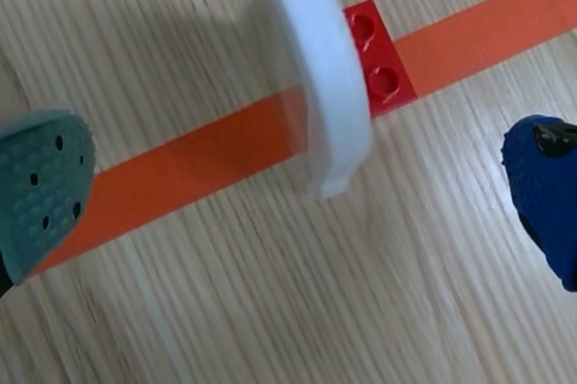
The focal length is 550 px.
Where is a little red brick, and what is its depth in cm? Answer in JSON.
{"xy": [376, 58], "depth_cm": 17.6}
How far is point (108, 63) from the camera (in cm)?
17.1
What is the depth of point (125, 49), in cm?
17.2
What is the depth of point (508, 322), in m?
0.171
